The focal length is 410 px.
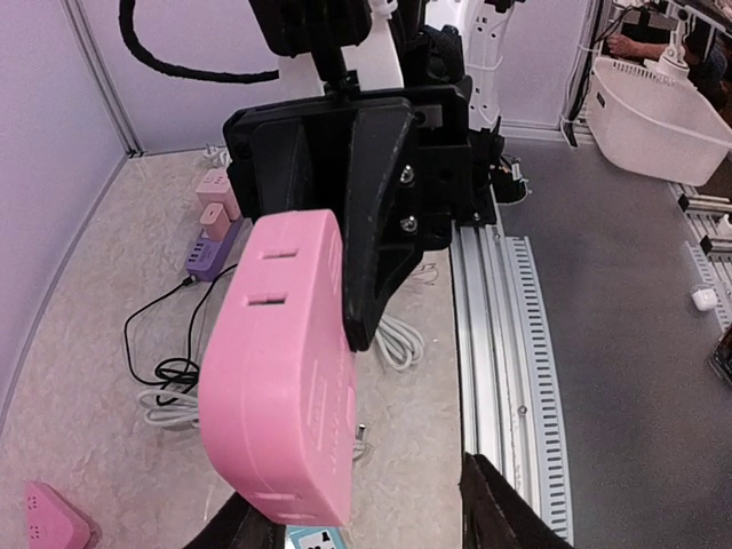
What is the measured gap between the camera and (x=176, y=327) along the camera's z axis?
1.780 ft

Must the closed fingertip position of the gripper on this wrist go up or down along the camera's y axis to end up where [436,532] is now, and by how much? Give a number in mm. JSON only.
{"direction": "down", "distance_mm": 229}

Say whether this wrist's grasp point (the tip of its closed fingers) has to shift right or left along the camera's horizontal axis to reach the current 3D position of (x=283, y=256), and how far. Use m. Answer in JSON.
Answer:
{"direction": "left", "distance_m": 0.018}

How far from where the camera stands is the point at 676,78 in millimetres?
698

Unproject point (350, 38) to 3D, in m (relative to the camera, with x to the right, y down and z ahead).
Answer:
(-0.006, -0.089, 0.135)

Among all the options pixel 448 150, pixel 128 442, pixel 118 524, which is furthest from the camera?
pixel 128 442

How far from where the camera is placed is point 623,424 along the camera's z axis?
42.2 centimetres

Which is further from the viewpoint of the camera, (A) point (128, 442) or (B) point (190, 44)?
(B) point (190, 44)

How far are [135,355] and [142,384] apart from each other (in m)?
0.052

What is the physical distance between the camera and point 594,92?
27.23 inches

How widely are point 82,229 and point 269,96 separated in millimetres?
480

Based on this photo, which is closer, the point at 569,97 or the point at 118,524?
the point at 118,524

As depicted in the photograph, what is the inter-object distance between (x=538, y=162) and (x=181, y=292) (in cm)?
67.8

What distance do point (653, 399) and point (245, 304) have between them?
1.872 feet

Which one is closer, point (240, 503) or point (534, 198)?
point (240, 503)

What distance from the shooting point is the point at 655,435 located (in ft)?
1.333

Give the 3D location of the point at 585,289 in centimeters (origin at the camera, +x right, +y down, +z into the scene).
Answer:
(32.4, 2.2, 54.4)

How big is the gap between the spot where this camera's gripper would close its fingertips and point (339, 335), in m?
0.038

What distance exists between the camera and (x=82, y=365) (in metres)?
0.507

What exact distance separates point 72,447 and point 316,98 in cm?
57.8

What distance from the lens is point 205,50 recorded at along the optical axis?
2.252 ft

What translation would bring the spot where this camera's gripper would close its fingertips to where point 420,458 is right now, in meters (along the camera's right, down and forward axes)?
(0.059, 0.158, 0.334)

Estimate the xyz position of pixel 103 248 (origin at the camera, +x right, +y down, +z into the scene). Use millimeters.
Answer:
(-495, -50, 648)

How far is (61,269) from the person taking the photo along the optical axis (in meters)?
0.627

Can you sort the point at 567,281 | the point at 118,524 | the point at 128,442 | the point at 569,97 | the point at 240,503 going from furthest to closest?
1. the point at 569,97
2. the point at 567,281
3. the point at 128,442
4. the point at 118,524
5. the point at 240,503

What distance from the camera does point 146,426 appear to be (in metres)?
0.456

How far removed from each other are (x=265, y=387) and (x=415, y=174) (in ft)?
0.328
